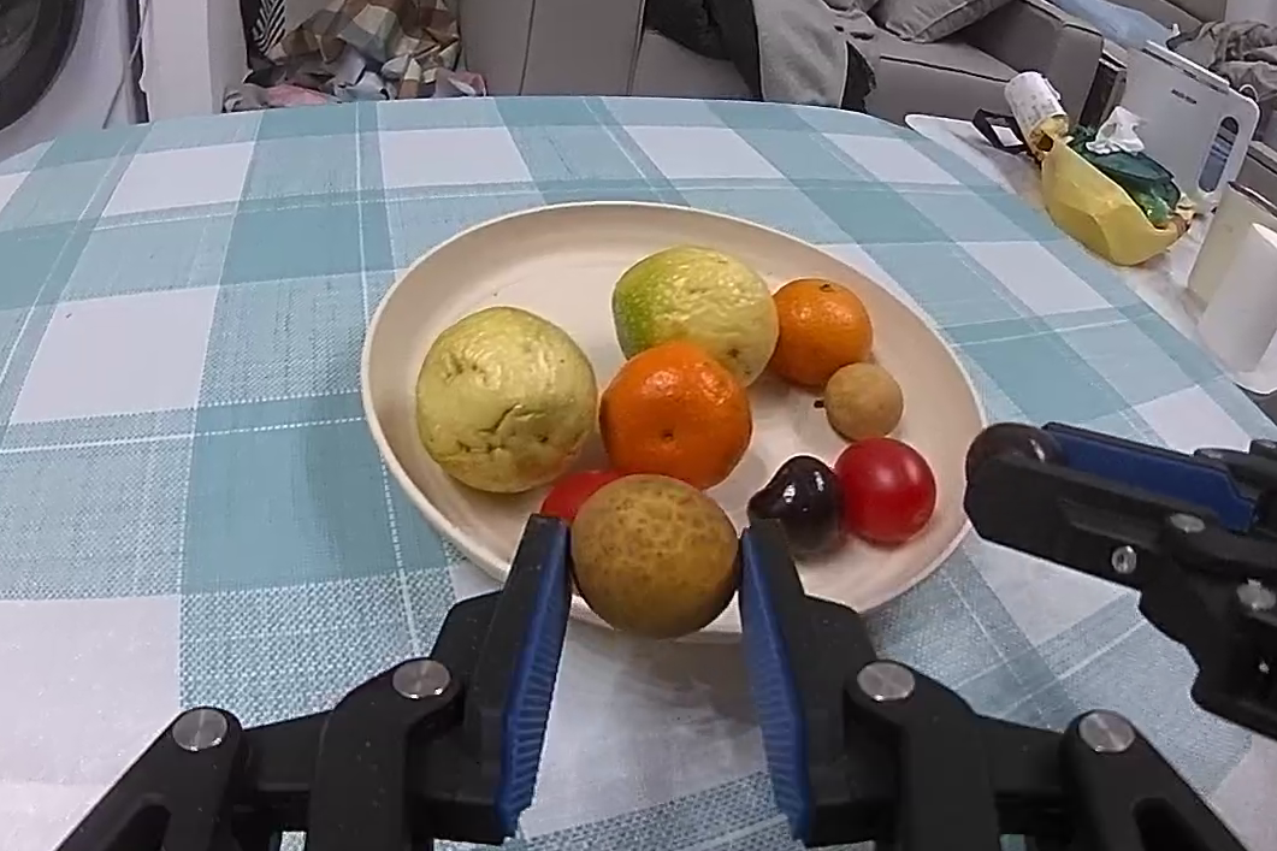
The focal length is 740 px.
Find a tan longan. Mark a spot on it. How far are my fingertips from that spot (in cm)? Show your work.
Where the fingertips would meet: at (651, 536), depth: about 13.1 cm
Tan longan: at (654, 568), depth: about 10.8 cm
Ahead = object depth - fingertip depth = 10.8 - 13.1 = -2.3 cm
Right of the fingertips: about 0.0 cm
Down from the fingertips: about -0.1 cm
Distance = sqrt(ahead^2 + right^2 + down^2) = sqrt((-2.3)^2 + 0.0^2 + (-0.1)^2) = 2.3 cm
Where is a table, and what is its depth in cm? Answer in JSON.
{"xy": [74, 436], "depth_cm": 18.2}
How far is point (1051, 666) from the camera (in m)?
0.179
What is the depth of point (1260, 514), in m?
0.129
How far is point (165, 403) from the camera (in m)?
0.204
